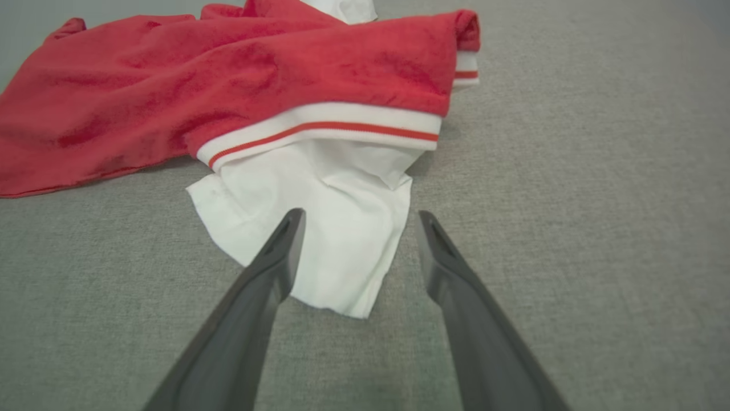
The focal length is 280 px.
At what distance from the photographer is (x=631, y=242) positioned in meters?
0.126

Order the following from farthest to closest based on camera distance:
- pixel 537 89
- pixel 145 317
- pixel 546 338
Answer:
pixel 537 89
pixel 145 317
pixel 546 338

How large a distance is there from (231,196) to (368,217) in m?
0.074

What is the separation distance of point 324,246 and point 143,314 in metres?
0.095

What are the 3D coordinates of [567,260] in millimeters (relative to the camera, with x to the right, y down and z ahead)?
(93, 26, 125)

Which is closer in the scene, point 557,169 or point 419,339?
point 419,339

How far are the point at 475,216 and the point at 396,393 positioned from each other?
0.284ft

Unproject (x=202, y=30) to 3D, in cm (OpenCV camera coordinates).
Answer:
(-11.3, -12.1, 19.1)

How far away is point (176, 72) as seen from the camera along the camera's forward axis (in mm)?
164

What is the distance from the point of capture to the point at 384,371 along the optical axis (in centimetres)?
11.3

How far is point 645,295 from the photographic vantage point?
11.4cm

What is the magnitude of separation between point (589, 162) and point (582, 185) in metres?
0.018

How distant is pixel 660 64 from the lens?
189mm

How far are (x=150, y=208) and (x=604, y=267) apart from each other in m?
0.238

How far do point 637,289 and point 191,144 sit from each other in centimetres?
23.4

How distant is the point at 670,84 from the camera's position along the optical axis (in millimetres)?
177

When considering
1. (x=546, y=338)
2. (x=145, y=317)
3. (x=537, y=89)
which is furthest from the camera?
(x=537, y=89)

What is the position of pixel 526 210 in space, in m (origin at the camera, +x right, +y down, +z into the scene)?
(0.082, 0.004, 0.139)

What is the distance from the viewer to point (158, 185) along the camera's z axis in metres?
0.171

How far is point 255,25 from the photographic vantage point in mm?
185

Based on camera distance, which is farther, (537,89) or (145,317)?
(537,89)

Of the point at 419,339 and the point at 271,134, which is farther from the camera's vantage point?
the point at 271,134

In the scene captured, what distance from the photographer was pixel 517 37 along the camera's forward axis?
21.9cm
